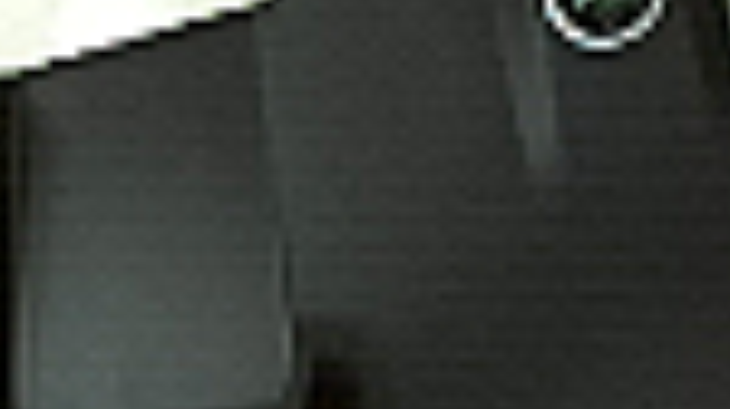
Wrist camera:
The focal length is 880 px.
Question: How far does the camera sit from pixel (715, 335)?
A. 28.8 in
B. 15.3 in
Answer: B. 15.3 in

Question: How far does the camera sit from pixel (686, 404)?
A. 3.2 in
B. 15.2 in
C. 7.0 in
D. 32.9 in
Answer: B. 15.2 in

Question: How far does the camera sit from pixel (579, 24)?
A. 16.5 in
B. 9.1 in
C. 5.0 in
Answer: A. 16.5 in

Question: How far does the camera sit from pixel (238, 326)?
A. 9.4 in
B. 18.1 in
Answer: B. 18.1 in

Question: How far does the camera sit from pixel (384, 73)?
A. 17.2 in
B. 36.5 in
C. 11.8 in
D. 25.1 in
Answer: A. 17.2 in

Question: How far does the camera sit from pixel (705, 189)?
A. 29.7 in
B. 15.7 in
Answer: B. 15.7 in

